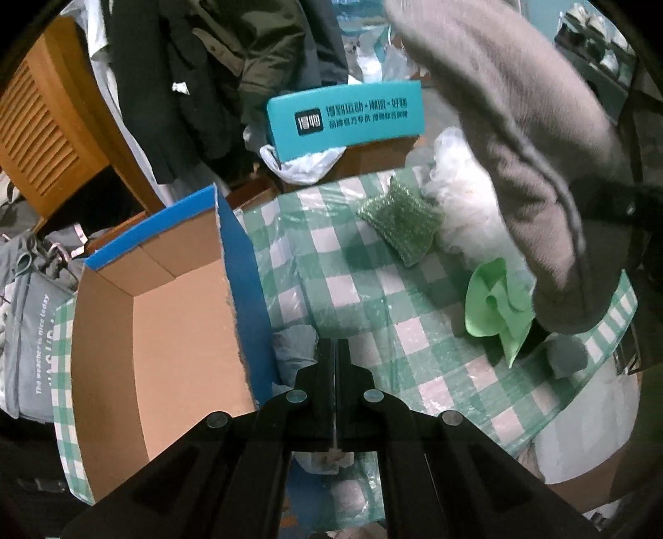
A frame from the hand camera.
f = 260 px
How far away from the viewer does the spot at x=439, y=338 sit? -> Its depth is about 0.25 metres.
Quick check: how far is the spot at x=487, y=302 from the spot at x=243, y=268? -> The distance is about 0.23 metres.
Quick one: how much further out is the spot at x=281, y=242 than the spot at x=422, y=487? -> by 0.26 metres
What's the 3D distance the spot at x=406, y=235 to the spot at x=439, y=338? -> I'd say 0.13 metres.
